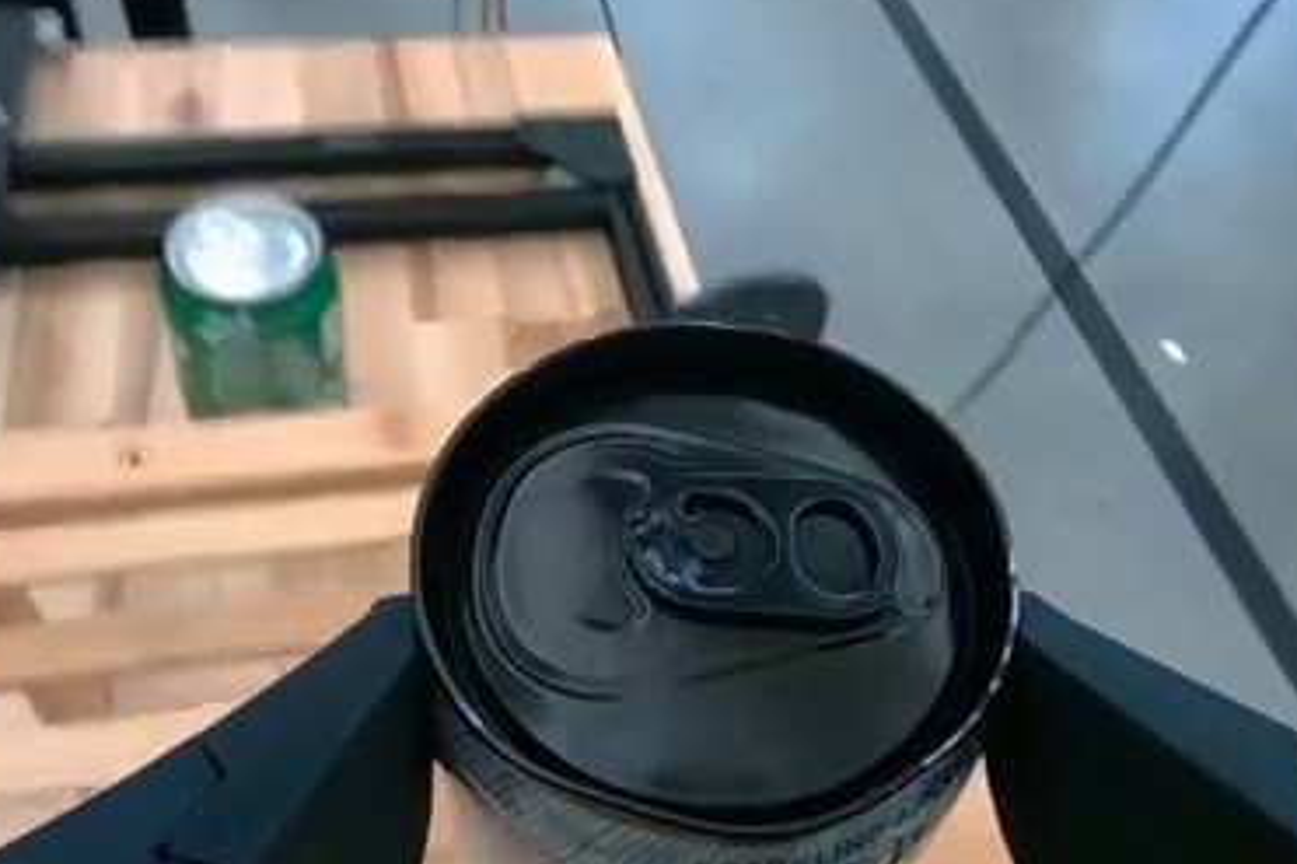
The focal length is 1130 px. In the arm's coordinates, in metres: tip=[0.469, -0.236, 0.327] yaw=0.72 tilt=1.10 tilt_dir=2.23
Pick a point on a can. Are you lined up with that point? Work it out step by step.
Can: at (718, 582)
Where the gripper would land if lowered straight down: (721, 634)
Error right in the image ≈ -0.003 m
Error up in the image ≈ -0.003 m
Image right, in the arm's axes = (cos(yaw), sin(yaw)) = (cos(0.72), sin(0.72)) = (0.752, 0.659)
Image up, in the arm's axes = (-sin(yaw), cos(yaw)) = (-0.659, 0.752)
Move = error right × image right + error up × image up = -0.003 × (0.752, 0.659) + (-0.003) × (-0.659, 0.752) = (0.000, -0.004) m
Goal = tip + move = (0.469, -0.236) + (0.000, -0.004) = (0.469, -0.240) m
Distance to move = √(0.000² + (-0.004)²) = 0.004 m
Lined up (within 0.02 m)? 0.004 < 0.02, so yes
